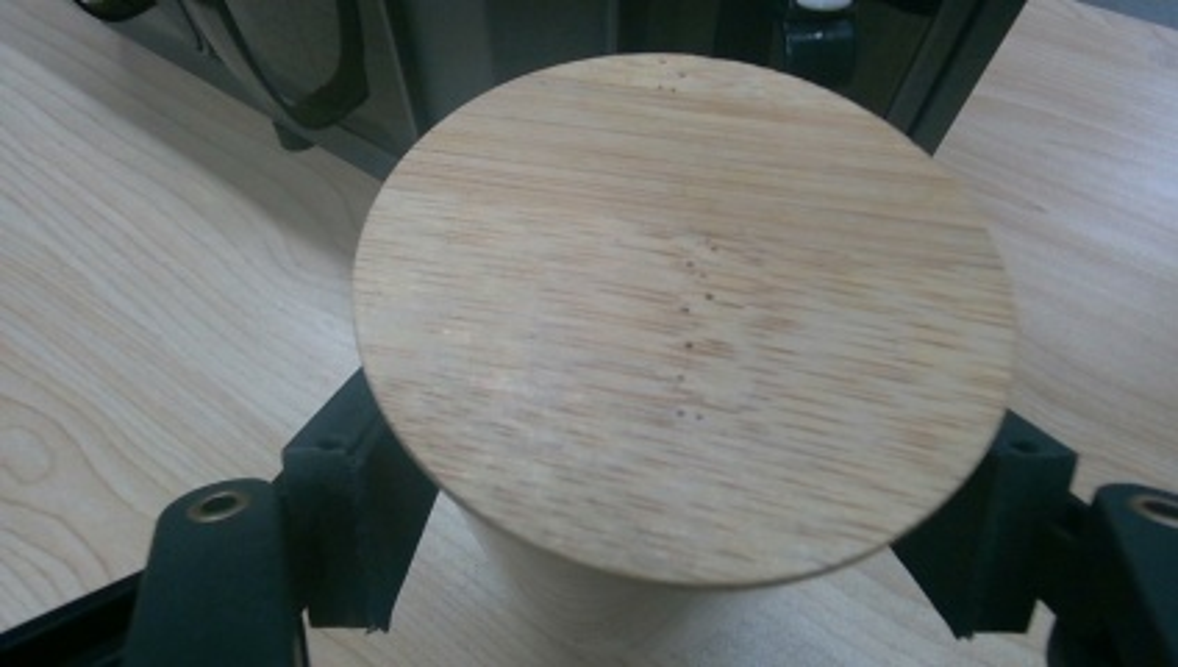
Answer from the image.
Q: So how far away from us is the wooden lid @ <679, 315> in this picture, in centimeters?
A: About 6 cm.
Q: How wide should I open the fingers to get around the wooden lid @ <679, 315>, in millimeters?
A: About 66 mm.
